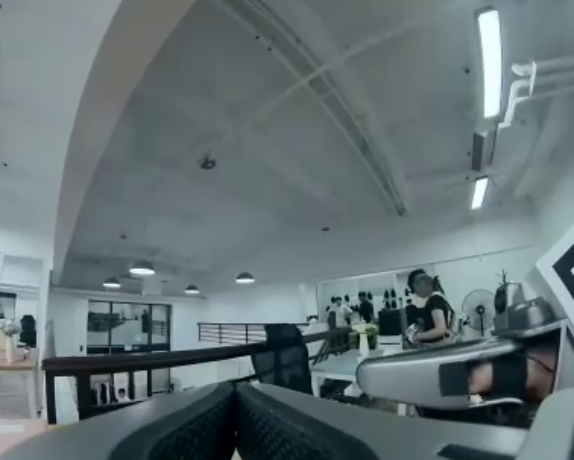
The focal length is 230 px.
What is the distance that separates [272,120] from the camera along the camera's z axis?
294.3cm

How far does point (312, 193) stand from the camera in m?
4.765

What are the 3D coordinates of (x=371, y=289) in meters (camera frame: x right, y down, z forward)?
(2.536, 1.670, 6.703)

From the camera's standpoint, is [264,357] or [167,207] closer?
[264,357]

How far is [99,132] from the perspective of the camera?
3.184 ft

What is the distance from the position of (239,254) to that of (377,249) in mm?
4183

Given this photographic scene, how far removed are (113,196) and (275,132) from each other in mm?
3299

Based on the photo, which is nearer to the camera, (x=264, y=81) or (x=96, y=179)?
(x=264, y=81)

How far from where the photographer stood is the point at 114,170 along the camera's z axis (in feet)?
10.253

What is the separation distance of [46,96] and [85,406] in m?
3.298

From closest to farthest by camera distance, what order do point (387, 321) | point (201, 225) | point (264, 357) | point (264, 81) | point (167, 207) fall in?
point (264, 357) < point (264, 81) < point (387, 321) < point (167, 207) < point (201, 225)

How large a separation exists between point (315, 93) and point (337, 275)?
4.817 metres

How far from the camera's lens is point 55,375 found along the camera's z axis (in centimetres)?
48.8

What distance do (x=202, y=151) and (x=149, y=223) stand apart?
2.885m

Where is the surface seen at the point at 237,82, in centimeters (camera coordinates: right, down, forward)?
(-45.9, -162.8, 234.0)

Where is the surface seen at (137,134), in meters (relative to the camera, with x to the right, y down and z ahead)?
(-1.925, -1.394, 2.647)

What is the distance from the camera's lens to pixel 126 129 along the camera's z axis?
251.6 centimetres

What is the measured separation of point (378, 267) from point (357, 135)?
3.710 metres

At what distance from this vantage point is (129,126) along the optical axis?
8.166 ft

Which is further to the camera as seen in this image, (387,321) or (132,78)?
(387,321)

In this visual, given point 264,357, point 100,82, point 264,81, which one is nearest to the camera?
point 100,82

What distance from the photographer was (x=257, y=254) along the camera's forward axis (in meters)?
7.195

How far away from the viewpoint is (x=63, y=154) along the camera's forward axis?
8.228 ft
